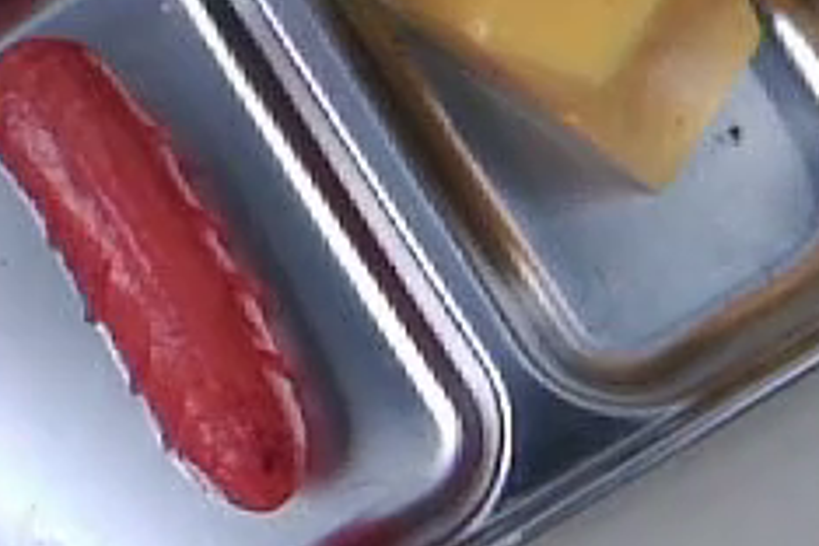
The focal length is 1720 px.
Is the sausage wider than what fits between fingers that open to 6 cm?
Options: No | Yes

No

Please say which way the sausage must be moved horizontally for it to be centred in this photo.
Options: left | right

right

